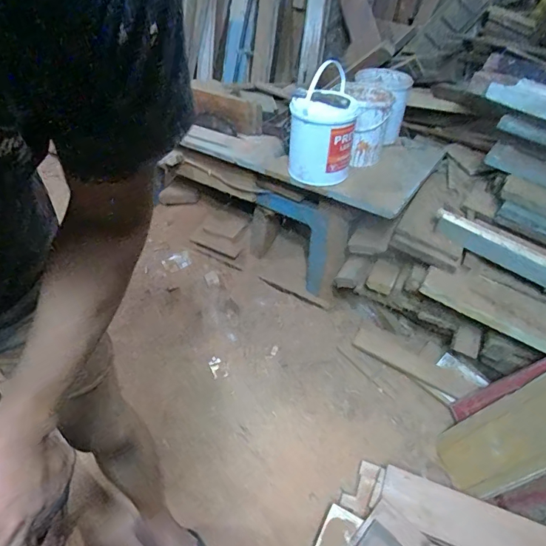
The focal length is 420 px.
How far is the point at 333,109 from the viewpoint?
1.089 meters

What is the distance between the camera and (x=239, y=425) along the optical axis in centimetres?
124.3

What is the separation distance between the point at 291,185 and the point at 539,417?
93.4cm

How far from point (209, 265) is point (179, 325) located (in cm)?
27.7

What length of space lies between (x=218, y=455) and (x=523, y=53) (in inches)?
55.65

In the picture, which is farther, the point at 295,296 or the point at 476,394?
the point at 295,296

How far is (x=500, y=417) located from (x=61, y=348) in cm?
117.2

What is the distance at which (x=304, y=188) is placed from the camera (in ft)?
4.121

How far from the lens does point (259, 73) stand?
1857 mm

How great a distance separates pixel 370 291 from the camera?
136.6 centimetres

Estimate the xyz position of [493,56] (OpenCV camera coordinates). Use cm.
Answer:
(70.5, -69.1, 134.0)

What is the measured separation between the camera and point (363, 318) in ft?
4.843

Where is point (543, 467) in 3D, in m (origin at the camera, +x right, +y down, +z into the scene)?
(0.670, 0.483, 1.038)

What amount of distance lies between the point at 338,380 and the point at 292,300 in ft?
1.098

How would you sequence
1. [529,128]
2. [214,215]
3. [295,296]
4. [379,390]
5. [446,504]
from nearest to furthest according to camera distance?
[446,504] → [529,128] → [379,390] → [295,296] → [214,215]

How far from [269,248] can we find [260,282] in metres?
0.131

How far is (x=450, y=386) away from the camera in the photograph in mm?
1285

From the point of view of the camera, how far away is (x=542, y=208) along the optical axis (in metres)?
1.168

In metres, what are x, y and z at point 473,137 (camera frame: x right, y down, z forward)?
(0.700, -0.472, 1.467)

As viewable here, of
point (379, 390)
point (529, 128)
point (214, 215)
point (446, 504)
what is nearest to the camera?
point (446, 504)

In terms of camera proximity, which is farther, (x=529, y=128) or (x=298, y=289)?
(x=298, y=289)

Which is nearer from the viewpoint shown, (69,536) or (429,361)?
(69,536)

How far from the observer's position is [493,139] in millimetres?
1351
